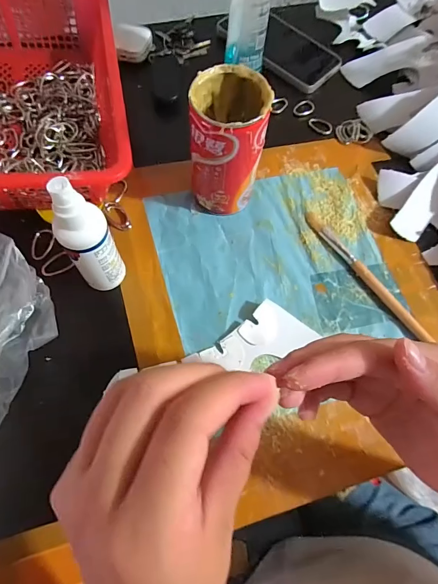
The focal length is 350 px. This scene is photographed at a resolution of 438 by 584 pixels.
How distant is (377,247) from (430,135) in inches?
5.68

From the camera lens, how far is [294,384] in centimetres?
15.6

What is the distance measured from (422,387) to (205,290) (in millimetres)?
213

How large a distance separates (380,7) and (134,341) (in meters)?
0.549

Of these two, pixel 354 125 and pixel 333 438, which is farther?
pixel 354 125

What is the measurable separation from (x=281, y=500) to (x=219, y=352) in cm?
12.6

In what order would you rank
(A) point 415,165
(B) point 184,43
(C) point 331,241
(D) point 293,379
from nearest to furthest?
(D) point 293,379 < (C) point 331,241 < (A) point 415,165 < (B) point 184,43

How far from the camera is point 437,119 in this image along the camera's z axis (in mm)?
376

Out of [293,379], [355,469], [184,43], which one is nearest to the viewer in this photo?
[293,379]

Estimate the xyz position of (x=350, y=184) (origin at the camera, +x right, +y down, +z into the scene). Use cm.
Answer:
(14.5, -11.8, 38.5)

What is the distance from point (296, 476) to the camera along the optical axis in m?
0.283

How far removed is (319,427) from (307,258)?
15.9cm

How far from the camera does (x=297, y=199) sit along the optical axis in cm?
37.8

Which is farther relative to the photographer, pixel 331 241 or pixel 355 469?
pixel 331 241

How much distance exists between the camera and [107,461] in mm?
124

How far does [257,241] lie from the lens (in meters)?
0.357

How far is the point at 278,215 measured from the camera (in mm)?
370

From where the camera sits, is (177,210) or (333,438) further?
(177,210)

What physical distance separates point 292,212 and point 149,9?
375mm

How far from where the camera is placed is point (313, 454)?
0.289m

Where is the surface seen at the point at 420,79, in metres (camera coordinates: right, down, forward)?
(0.241, -0.254, 0.419)

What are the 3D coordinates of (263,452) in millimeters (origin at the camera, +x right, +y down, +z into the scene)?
(36, 131, 285)

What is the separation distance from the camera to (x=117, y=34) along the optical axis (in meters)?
0.429
